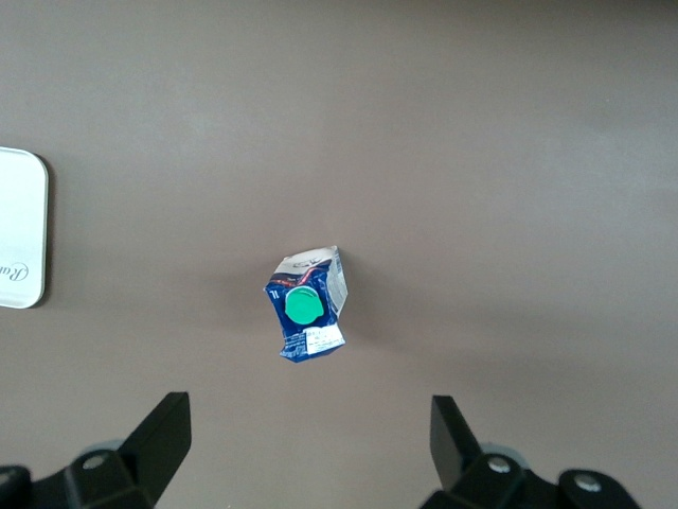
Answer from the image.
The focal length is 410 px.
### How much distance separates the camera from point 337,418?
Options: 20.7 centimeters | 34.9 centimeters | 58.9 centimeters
58.9 centimeters

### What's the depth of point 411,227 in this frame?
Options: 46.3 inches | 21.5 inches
21.5 inches

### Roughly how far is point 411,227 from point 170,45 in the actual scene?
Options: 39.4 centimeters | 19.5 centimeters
39.4 centimeters

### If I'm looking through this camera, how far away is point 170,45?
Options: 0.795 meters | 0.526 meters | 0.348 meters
0.526 meters

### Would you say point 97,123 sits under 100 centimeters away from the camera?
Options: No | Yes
Yes

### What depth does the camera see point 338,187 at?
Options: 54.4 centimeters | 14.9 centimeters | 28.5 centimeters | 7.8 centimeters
54.4 centimeters

